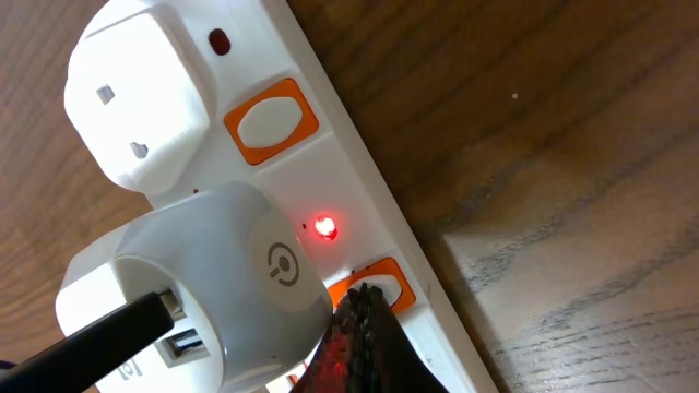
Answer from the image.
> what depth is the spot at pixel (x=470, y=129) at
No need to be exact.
About 4 inches
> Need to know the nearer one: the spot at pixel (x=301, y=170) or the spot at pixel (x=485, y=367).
The spot at pixel (x=301, y=170)
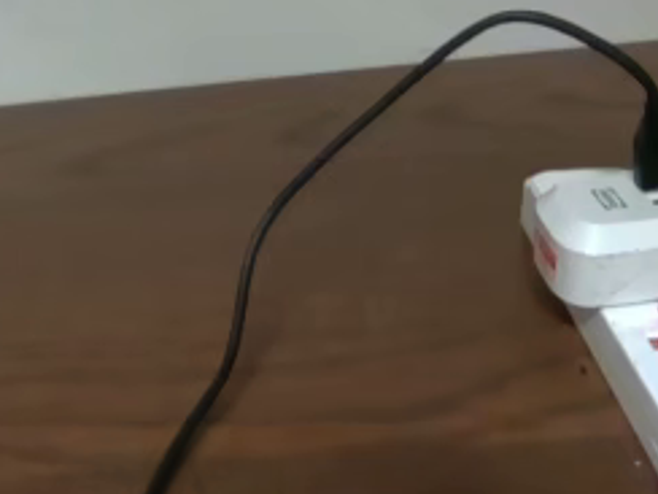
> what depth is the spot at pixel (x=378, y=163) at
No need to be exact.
About 20 inches
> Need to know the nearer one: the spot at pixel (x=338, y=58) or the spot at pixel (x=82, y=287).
The spot at pixel (x=82, y=287)
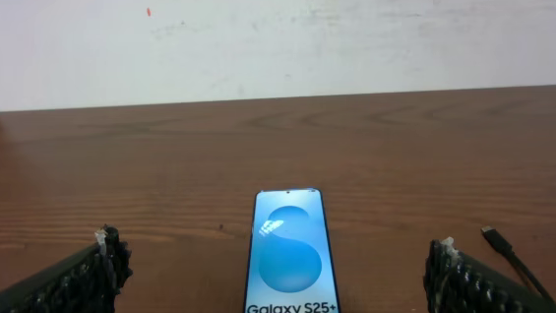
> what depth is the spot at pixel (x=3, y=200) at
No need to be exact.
About 15 inches
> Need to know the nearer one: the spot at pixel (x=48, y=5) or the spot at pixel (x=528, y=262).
The spot at pixel (x=528, y=262)
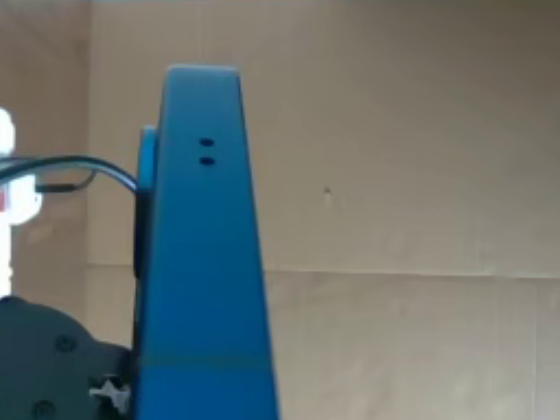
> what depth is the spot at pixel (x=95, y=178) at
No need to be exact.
About 40 inches
